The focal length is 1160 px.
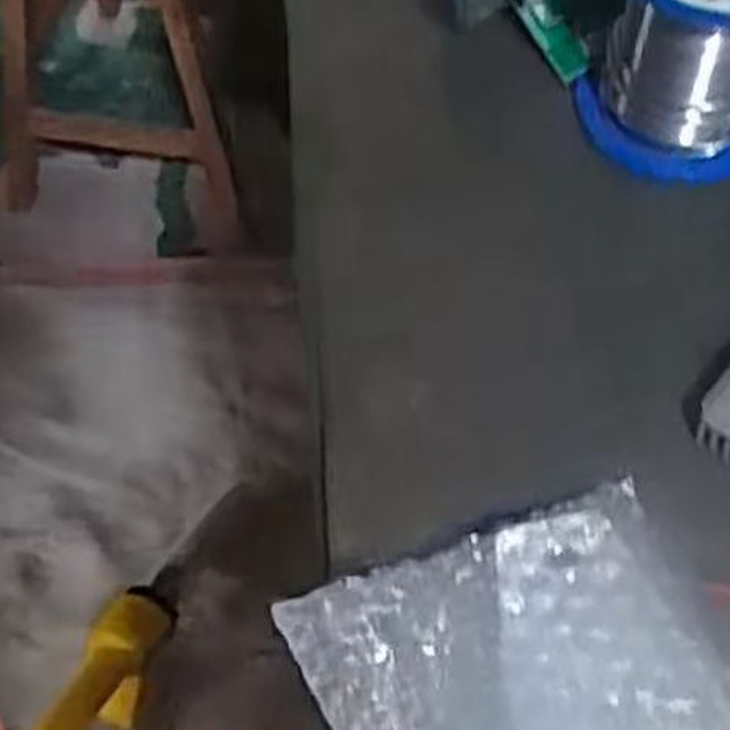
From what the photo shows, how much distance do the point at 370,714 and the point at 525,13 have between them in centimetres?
24.8

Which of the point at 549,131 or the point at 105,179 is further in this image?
the point at 105,179

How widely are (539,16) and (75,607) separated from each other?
0.898 m

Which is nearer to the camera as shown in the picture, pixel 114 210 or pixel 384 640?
pixel 384 640

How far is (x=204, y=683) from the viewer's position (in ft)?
3.564

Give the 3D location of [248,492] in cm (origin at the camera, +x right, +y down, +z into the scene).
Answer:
(-11.4, 12.6, 115.4)

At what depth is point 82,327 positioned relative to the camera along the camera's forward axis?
1.370m

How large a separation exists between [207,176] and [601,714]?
129.0 centimetres

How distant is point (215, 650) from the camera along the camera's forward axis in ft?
3.611

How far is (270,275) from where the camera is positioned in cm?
134.9

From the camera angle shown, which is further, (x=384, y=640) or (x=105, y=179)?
(x=105, y=179)

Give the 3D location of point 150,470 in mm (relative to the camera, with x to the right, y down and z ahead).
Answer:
(-215, 106, 1184)

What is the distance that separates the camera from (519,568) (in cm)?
27.5

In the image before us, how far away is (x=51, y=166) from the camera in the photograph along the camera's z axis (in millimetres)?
1490

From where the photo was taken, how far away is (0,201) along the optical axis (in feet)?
4.771

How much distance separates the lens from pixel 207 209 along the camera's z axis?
1531 mm

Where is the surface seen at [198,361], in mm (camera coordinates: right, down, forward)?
(-195, -4, 1380)

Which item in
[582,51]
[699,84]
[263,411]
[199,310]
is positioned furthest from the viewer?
[199,310]

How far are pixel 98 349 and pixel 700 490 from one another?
115.0 centimetres

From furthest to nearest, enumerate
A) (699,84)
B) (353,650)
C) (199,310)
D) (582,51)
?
1. (199,310)
2. (582,51)
3. (699,84)
4. (353,650)

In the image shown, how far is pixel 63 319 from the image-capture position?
136.9cm

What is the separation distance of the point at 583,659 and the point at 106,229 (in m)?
1.206
